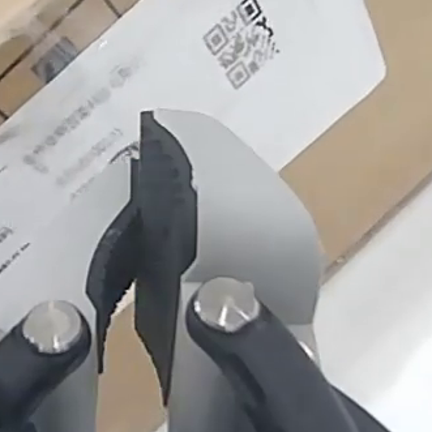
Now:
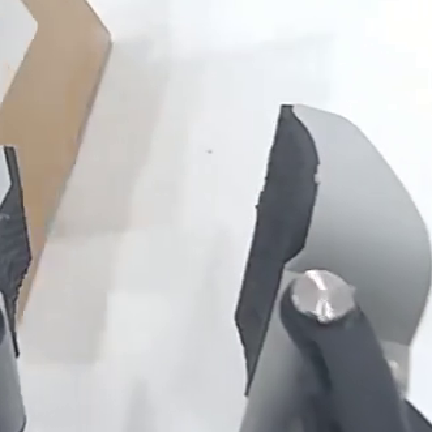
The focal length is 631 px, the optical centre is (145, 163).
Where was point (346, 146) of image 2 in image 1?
moved
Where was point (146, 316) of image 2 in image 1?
out of view
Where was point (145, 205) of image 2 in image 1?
out of view
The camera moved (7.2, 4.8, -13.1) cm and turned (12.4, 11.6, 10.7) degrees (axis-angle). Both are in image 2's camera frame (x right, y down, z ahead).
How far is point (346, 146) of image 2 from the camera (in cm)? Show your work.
Same point in image 1: it moved, so can't triangulate
Depth ≈ 10.2 cm
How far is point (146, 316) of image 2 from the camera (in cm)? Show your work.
Same point in image 1: out of view, so can't triangulate
Depth ≈ 29.4 cm
